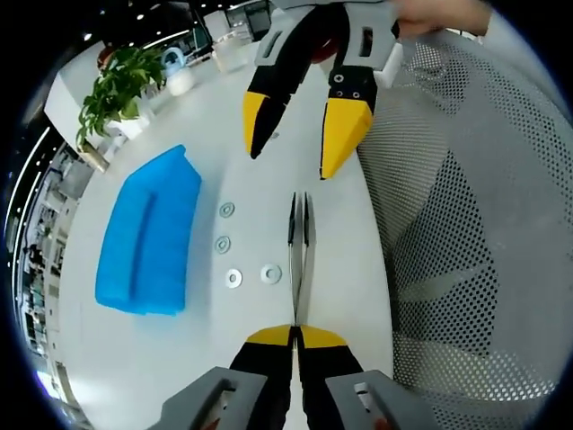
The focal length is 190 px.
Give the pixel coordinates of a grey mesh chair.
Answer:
(466, 224)

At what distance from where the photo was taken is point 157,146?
1.087 ft

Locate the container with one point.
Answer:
(147, 233)

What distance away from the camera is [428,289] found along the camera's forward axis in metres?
0.105

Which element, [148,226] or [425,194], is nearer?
[425,194]

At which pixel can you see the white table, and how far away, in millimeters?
(210,345), 122 millimeters

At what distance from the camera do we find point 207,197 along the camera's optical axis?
20.0 cm

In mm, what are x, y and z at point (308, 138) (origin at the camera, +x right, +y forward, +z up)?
(24, 208, 89)

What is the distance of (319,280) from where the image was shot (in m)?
0.131

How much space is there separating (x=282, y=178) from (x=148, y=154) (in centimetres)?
35.7

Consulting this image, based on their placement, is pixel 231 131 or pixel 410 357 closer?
pixel 410 357

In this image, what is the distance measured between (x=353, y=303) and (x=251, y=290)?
79 millimetres

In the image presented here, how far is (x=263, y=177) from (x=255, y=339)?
151 mm

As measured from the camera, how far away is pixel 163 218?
14.3 centimetres

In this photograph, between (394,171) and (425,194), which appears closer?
(425,194)

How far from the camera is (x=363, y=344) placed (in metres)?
0.100

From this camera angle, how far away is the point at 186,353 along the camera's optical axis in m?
0.121

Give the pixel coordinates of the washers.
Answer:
[227, 209]

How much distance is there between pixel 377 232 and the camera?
0.137m

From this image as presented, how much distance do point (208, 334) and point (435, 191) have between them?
8.89 inches

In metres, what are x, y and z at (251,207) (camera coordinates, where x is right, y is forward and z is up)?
(-0.033, 0.177, 0.007)
